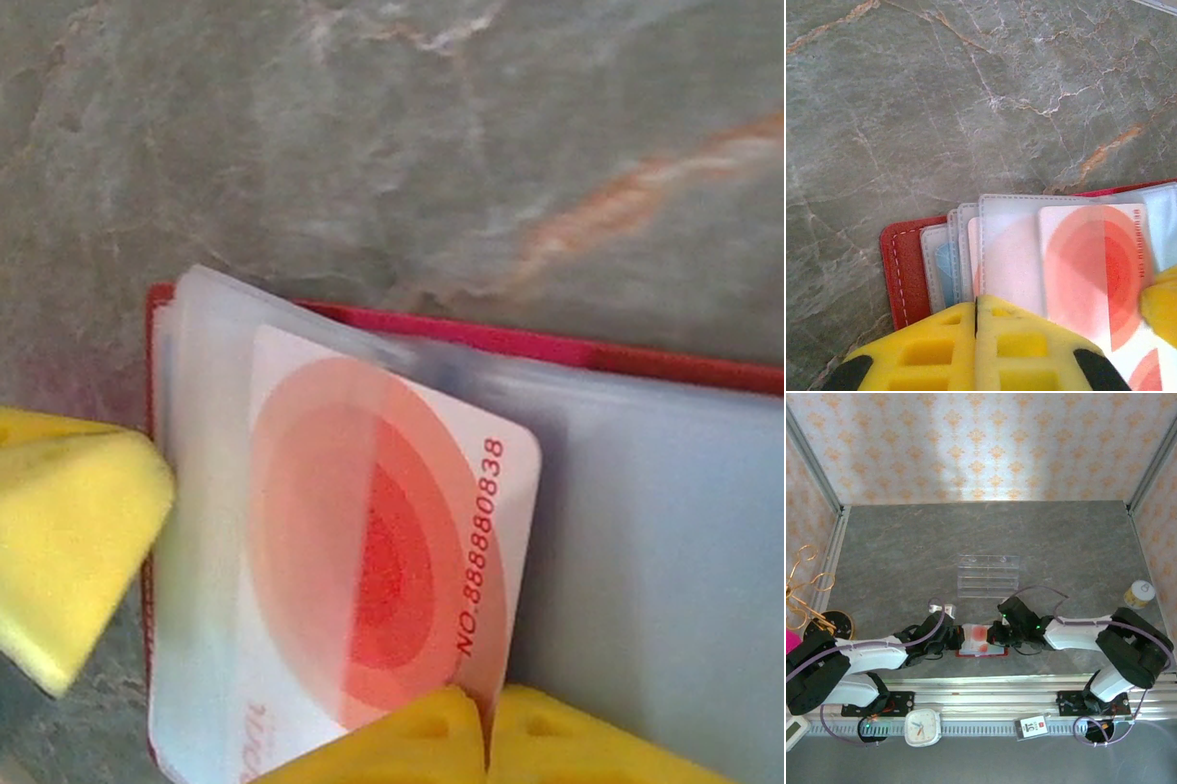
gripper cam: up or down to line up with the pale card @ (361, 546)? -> up
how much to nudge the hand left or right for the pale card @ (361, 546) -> left: 0.018 m
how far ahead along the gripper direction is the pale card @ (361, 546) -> 0.016 m
